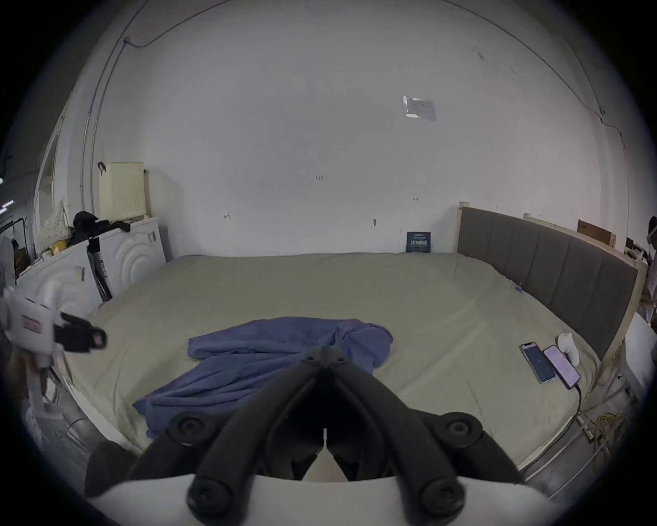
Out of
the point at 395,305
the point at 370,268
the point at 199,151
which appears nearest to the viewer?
the point at 395,305

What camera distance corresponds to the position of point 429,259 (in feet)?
3.244

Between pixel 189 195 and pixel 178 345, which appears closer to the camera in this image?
pixel 178 345

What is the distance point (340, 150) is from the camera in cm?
104.4

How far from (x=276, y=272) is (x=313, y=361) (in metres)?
0.852

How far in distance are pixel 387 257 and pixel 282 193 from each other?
73.7cm

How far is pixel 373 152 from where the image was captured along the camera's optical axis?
1.040 metres

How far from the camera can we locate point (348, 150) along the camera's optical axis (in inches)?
41.02

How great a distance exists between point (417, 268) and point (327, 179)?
723 millimetres

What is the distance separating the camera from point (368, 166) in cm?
107.0

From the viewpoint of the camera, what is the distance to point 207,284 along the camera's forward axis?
0.772 metres

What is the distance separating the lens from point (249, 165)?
3.541ft

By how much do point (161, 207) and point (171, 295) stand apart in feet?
3.474

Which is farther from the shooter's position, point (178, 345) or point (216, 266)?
point (216, 266)

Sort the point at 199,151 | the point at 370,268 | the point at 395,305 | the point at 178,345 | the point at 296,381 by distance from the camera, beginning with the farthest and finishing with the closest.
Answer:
the point at 199,151 → the point at 370,268 → the point at 395,305 → the point at 178,345 → the point at 296,381

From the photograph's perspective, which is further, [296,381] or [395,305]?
[395,305]

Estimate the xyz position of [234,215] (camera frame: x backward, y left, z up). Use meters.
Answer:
(-1.186, 0.632, 0.324)

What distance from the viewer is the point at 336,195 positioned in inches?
44.67

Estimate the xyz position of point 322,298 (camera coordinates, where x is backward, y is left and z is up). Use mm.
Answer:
(-666, 21, -121)

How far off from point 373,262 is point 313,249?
423mm

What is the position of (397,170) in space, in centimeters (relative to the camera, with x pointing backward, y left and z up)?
(-107.0, -42.4, 57.6)

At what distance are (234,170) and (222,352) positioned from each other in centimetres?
113.4

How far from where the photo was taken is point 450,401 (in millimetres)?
267
